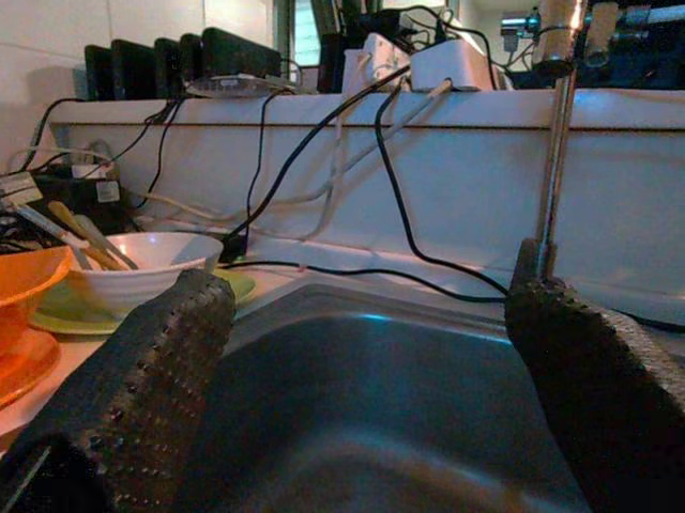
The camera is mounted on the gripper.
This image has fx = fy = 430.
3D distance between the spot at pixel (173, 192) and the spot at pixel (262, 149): 21cm
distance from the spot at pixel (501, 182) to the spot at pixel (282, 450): 37cm
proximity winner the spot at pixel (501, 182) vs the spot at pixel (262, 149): The spot at pixel (501, 182)
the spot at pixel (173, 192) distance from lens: 72cm
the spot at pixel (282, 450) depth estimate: 45cm
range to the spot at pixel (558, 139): 39cm
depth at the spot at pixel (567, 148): 43cm
